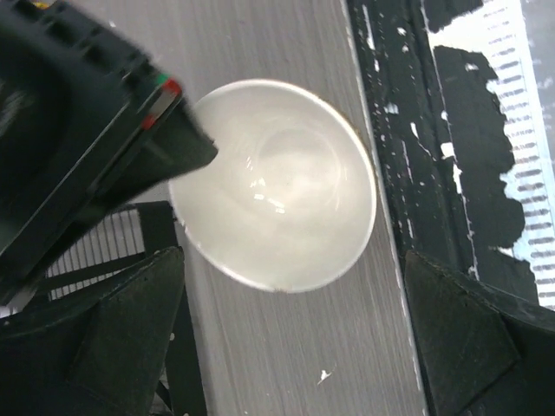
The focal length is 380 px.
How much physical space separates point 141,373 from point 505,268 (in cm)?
29.9

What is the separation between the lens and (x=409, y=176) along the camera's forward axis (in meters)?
0.335

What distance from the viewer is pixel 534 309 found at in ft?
0.266

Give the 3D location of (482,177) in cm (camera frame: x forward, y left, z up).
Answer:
(30.3, -17.2, 2.6)

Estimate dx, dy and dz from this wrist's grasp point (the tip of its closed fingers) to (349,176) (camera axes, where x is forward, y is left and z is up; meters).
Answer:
(0.062, -0.034, 0.037)

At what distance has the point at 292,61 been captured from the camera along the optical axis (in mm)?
384

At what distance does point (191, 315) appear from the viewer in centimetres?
48.5

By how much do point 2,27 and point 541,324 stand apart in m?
0.146

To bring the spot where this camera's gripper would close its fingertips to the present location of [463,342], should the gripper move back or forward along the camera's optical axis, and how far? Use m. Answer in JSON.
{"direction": "back", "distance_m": 0.057}

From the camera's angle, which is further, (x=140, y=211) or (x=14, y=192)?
(x=140, y=211)

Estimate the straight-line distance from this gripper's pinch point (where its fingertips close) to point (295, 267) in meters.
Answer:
0.076

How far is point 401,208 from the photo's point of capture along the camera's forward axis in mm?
342

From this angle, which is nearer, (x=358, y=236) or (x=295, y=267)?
(x=358, y=236)

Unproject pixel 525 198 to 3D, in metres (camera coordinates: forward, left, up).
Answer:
(0.289, -0.201, 0.008)

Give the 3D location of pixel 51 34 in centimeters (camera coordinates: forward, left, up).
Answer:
(13.1, 7.6, 5.9)

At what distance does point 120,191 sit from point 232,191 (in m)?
0.085

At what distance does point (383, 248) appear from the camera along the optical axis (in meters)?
0.354

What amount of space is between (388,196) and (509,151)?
4.20 inches

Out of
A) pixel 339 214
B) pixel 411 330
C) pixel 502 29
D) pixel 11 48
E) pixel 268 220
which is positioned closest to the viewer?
pixel 11 48

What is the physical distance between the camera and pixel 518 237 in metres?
0.294

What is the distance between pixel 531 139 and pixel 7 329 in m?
0.338

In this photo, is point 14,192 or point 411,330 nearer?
point 14,192

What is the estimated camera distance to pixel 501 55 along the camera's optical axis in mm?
289

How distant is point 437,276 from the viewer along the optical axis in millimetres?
110

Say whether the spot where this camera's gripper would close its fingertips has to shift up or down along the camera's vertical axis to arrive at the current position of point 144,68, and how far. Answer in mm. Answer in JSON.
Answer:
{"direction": "up", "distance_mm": 66}

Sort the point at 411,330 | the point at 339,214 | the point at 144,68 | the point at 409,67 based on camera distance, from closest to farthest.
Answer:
the point at 144,68, the point at 339,214, the point at 409,67, the point at 411,330

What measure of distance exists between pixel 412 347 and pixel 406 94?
23.7cm
